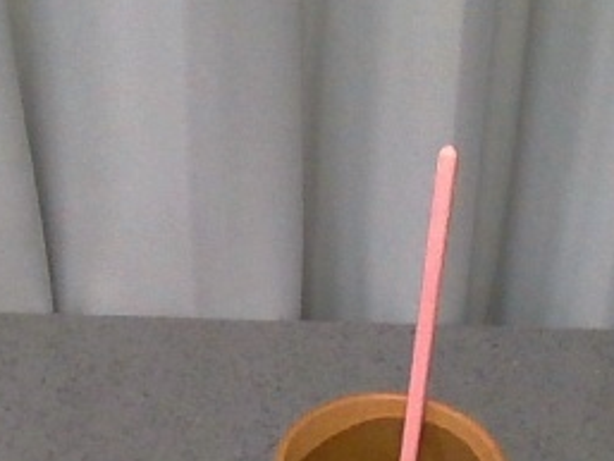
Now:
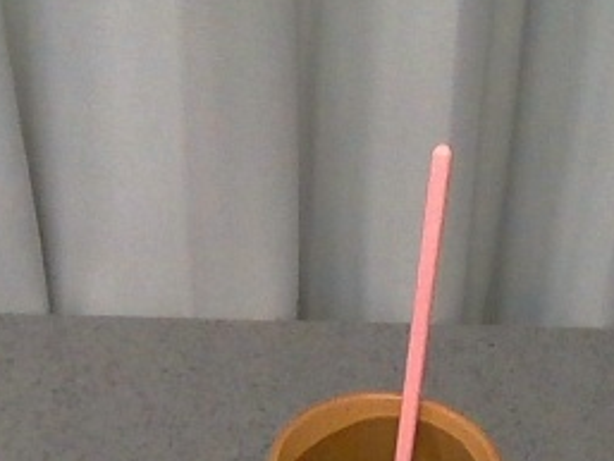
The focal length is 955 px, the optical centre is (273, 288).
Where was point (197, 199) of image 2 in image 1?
[201, 199]
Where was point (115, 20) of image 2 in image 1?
[121, 20]
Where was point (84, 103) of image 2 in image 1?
[89, 103]
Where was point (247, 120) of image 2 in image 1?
[251, 120]
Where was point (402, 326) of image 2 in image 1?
[406, 326]
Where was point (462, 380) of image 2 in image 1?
[465, 381]
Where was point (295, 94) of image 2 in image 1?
[299, 94]
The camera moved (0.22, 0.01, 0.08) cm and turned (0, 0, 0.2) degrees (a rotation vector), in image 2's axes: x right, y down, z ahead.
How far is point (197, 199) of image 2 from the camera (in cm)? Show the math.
Same point in image 1: (201, 199)
Lens distortion: small
Corrected for the turn = (201, 199) rotated by (0, 0, -0.2) degrees = (201, 199)
Shift in x = 201 − 197 = 4 px, too small to triangulate
Estimated depth ≈ 59.4 cm
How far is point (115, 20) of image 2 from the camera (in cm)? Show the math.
Same point in image 1: (121, 20)
Lens distortion: small
Corrected for the turn = (121, 20) rotated by (0, 0, -0.2) degrees = (120, 21)
Shift in x = 120 − 115 = 5 px, too small to triangulate
Estimated depth ≈ 55.5 cm
